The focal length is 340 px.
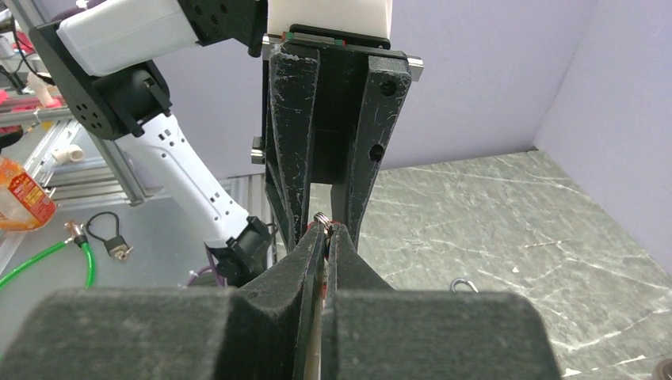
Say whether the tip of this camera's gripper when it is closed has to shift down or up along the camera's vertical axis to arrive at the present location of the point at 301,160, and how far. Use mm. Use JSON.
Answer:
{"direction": "up", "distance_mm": 32}

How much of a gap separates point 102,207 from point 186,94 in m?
0.331

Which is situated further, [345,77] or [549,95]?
[549,95]

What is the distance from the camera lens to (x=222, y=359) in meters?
0.032

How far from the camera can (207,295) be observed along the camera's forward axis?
0.033 metres

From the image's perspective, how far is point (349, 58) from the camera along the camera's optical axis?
0.515ft

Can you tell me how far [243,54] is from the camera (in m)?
0.640

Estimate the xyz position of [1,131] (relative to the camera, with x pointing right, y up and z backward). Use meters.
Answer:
(-1.010, 0.169, -1.012)

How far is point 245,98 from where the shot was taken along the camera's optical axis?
70.0 cm

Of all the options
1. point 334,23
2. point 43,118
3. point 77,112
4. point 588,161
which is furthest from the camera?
point 43,118

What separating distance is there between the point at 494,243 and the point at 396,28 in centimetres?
46.1

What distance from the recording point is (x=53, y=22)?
0.331m

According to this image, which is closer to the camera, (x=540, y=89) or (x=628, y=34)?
(x=628, y=34)

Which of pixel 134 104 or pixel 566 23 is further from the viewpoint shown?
pixel 566 23

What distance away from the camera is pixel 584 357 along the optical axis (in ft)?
1.706

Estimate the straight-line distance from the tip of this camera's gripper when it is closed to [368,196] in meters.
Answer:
0.038

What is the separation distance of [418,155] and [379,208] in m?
0.216

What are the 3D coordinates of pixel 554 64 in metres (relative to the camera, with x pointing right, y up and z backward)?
(0.484, 0.283, -0.777)

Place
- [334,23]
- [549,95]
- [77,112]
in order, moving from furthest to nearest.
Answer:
1. [549,95]
2. [77,112]
3. [334,23]

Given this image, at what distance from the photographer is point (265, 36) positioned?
6.29 inches

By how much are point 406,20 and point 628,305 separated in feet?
2.096

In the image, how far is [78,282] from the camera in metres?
0.618

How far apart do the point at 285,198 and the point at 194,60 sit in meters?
0.573

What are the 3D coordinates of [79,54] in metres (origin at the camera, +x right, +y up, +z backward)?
(-0.262, 0.134, -0.339)

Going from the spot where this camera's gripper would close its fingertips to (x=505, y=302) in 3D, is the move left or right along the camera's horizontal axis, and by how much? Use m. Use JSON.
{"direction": "right", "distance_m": 0.021}

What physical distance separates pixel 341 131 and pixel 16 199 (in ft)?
2.547

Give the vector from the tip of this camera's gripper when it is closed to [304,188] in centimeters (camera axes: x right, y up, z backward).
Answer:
(-1.3, 1.9, -2.3)
